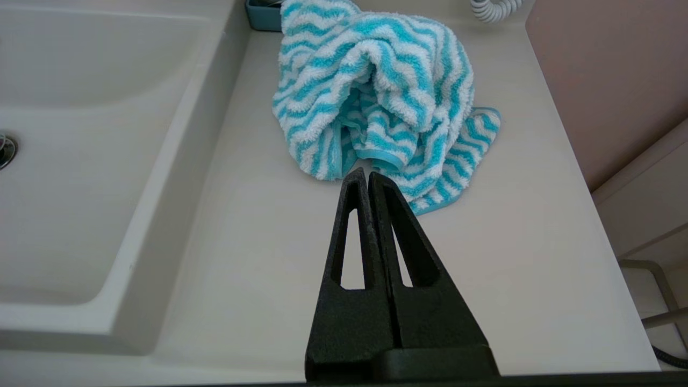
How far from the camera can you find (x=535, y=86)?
41.1cm

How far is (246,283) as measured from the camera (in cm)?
28.7

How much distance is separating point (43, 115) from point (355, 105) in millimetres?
431

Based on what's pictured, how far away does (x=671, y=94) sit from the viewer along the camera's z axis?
1.706 feet

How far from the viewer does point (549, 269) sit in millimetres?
295

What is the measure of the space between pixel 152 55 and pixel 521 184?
422 millimetres

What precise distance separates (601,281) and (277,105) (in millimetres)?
334

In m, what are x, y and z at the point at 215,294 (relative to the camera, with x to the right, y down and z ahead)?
(-0.106, 0.081, 0.282)

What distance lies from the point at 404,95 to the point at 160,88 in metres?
0.307

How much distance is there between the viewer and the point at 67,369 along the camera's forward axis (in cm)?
25.1

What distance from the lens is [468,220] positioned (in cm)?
31.8

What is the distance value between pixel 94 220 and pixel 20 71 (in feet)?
0.777

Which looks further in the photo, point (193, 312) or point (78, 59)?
point (78, 59)

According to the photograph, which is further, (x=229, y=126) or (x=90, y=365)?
(x=229, y=126)

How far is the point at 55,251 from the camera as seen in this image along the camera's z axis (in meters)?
0.342

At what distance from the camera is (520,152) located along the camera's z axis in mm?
360

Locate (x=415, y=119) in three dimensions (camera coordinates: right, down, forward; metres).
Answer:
(0.055, -0.059, 0.275)

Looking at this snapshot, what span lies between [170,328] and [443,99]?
29.2 cm

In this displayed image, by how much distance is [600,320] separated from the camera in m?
0.273

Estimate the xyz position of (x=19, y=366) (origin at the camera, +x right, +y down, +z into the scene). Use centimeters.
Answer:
(-23.7, 12.5, 25.2)
